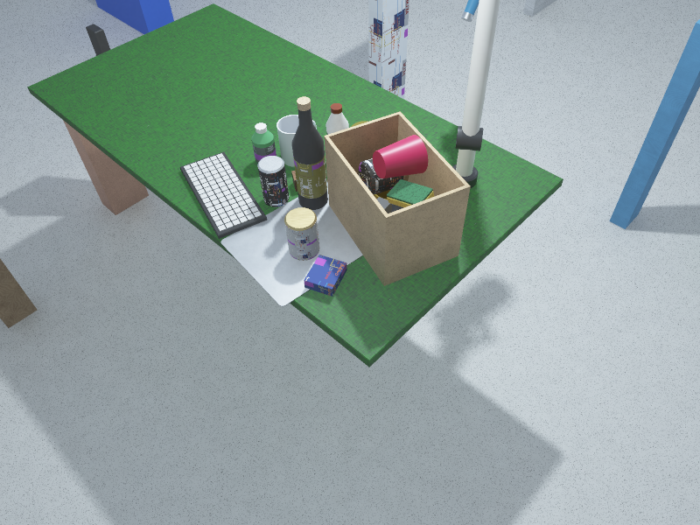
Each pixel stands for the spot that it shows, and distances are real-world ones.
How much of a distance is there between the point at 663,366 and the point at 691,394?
0.427 ft

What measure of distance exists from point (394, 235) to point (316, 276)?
0.215m

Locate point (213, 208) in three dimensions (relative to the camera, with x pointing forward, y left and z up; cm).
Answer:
(150.2, 34.7, 13.7)

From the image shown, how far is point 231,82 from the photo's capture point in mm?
1913

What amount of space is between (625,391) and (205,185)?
5.344 feet

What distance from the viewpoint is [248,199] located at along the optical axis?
59.83 inches

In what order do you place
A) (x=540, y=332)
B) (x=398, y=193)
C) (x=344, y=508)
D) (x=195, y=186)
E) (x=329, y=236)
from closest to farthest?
(x=398, y=193) → (x=329, y=236) → (x=195, y=186) → (x=344, y=508) → (x=540, y=332)

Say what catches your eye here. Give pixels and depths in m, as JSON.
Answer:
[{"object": "can", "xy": [273, 181], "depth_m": 1.452}, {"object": "cup", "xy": [401, 158], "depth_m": 1.297}, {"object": "sponge", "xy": [409, 193], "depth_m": 1.303}, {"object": "bottle", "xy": [309, 160], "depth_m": 1.391}]

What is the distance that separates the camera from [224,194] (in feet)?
5.047

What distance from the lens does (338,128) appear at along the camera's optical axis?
1.524m

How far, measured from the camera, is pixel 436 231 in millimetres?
1289

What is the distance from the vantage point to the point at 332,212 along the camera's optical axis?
1.506m

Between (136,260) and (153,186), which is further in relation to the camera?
(136,260)

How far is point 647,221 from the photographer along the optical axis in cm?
267.0

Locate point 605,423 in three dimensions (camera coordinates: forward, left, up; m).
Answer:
(2.047, -0.886, -0.557)

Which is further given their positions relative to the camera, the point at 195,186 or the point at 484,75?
the point at 195,186

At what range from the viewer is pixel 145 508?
189.8cm

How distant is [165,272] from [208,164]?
1.063 meters
